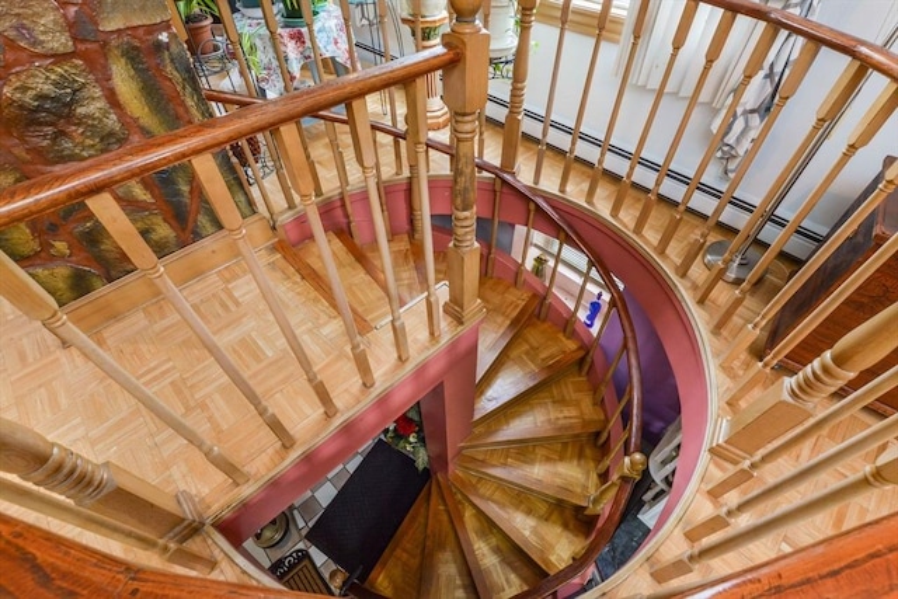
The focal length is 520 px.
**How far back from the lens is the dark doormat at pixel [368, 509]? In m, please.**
Around 3.51 m

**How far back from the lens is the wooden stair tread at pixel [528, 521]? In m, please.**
Around 2.74 m

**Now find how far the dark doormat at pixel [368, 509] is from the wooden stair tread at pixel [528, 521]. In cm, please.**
Around 125 cm

